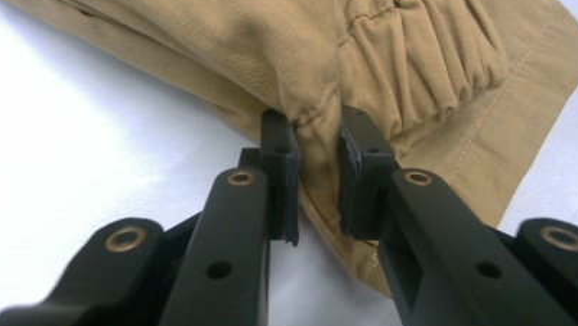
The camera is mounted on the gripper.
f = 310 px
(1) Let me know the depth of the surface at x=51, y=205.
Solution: Its depth is about 10.1 cm.
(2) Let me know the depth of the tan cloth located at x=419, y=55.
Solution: Its depth is about 8.9 cm.
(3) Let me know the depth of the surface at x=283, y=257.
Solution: Its depth is about 10.1 cm.
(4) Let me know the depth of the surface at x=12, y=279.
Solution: Its depth is about 9.4 cm.
